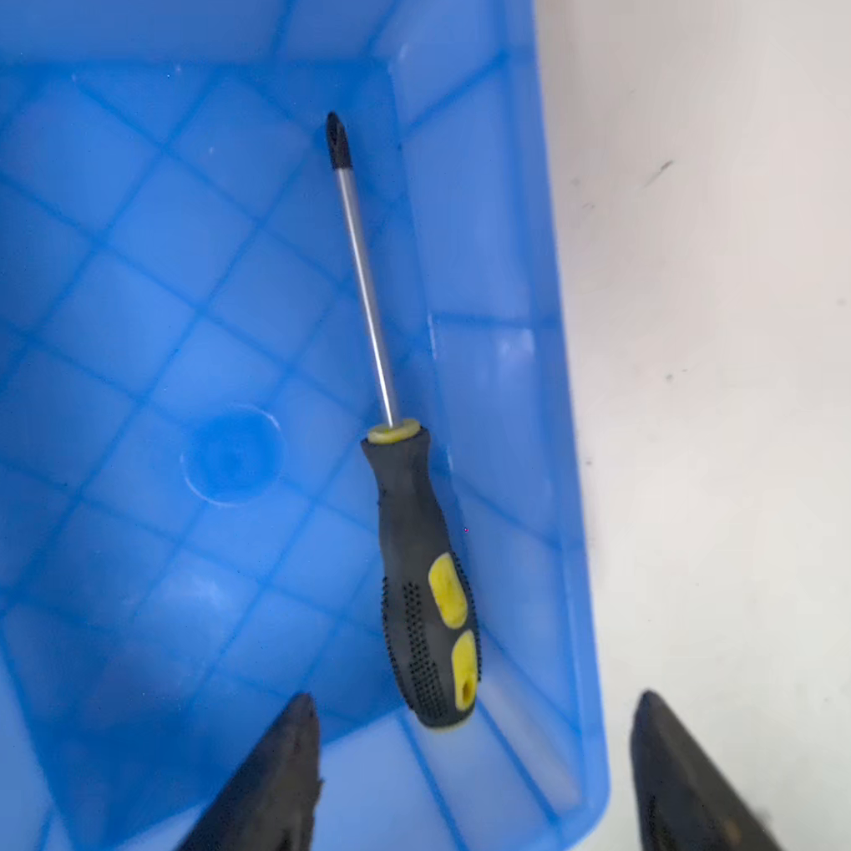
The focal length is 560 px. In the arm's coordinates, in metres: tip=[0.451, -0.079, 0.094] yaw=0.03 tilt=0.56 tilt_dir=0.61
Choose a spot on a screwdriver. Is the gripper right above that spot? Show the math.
Screwdriver: pixel (428, 605)
Where the gripper would land: (350, 545)
Offset right in the picture ≈ 0.013 m
Offset up in the picture ≈ -0.008 m
Picture right, in the arm's axes = (cos(yaw), sin(yaw)) = (cos(0.03), sin(0.03)) = (1.000, 0.030)
Picture up, in the arm's axes = (-sin(yaw), cos(yaw)) = (-0.030, 1.000)
Move = offset right × picture right + offset up × picture up = 0.013 × (1.000, 0.030) + (-0.008) × (-0.030, 1.000) = (0.013, -0.008) m
Goal = tip + move = (0.451, -0.079) + (0.013, -0.008) = (0.464, -0.087) m
Length of the move = √(0.013² + (-0.008)²) = 0.015 m
Lined up (within 0.02 m)? 0.015 < 0.02, so yes
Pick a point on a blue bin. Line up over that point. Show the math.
Blue bin: pixel (27, 557)
Where the gripper would land: (350, 545)
Offset right in the picture ≈ -0.074 m
Offset up in the picture ≈ 0.011 m, after correcting for the viewing angle (in raw pixels, the point is below the landing spot)
Picture right, in the arm's axes = (cos(yaw), sin(yaw)) = (cos(0.03), sin(0.03)) = (1.000, 0.030)
Picture up, in the arm's axes = (-sin(yaw), cos(yaw)) = (-0.030, 1.000)
Move = offset right × picture right + offset up × picture up = -0.074 × (1.000, 0.030) + 0.011 × (-0.030, 1.000) = (-0.074, 0.009) m
Goal = tip + move = (0.451, -0.079) + (-0.074, 0.009) = (0.377, -0.070) m
Length of the move = √((-0.074)² + 0.009²) = 0.075 m
Lined up already (within 0.02 m)? 0.075 ≥ 0.02, so no
